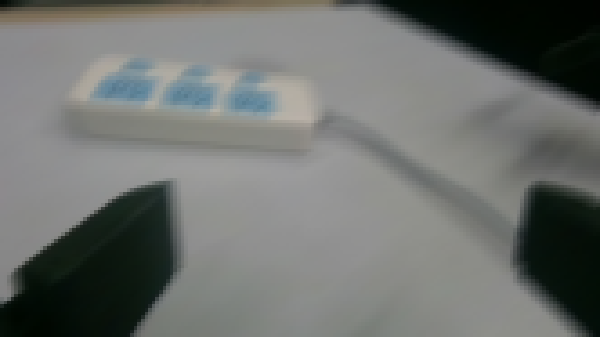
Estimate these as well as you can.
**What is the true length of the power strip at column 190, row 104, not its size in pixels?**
164 mm

